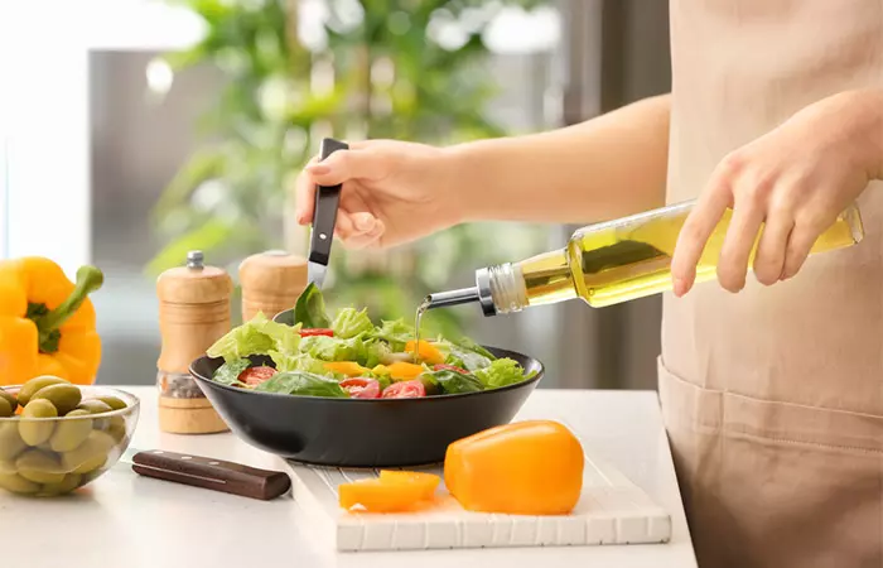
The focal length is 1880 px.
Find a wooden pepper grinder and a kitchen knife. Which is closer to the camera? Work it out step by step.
Wooden pepper grinder: at (189, 342), depth ~ 148.9 cm
Kitchen knife: at (208, 473), depth ~ 132.0 cm
Comparison: 132.0 < 148.9
Closer: kitchen knife
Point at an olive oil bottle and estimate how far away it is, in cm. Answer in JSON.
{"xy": [614, 261], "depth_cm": 131.8}
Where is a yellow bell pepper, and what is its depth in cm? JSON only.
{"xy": [516, 470], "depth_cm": 121.0}
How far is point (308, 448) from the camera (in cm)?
130.0
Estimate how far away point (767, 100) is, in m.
1.423
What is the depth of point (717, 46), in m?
1.467
